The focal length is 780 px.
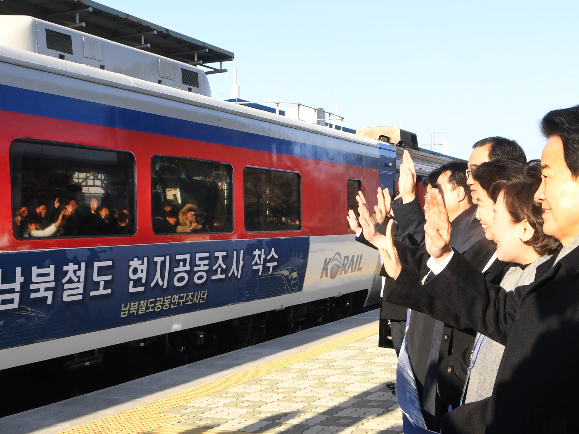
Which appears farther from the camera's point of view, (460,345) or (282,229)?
(282,229)

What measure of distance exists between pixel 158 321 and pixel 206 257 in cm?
93

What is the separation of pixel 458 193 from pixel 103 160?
351 cm

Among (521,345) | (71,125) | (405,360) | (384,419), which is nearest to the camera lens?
(521,345)

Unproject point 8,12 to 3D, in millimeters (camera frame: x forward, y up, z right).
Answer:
(11379, 2849, -3922)

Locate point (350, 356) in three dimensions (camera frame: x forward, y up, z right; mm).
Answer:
(8213, -1483, 655)

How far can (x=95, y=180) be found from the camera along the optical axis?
22.6 feet

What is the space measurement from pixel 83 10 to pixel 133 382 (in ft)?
20.9

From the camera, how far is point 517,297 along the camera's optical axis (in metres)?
2.65

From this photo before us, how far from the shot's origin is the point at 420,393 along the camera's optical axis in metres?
3.48

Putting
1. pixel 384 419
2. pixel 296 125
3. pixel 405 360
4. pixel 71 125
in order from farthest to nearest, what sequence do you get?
pixel 296 125
pixel 71 125
pixel 384 419
pixel 405 360

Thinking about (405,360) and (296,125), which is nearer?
(405,360)

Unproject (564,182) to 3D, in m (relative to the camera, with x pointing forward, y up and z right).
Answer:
(2.28, 0.10, 0.82)

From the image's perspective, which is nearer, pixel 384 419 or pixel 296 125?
pixel 384 419

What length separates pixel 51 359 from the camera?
6741 mm

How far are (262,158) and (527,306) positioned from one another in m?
7.37

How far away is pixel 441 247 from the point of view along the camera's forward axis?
297 cm

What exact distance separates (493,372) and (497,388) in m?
0.55

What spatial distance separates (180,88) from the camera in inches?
340

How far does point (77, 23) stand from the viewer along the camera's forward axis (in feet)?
39.3

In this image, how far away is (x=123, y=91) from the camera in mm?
7291

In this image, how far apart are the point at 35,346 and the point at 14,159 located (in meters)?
1.46

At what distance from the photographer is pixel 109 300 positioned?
6952 mm
